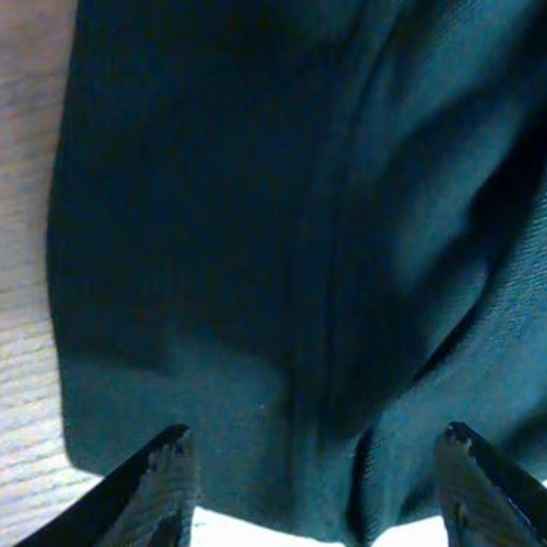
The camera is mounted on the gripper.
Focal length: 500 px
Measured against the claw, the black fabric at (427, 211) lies right.
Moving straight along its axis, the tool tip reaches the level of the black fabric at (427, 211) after 1.8 in.
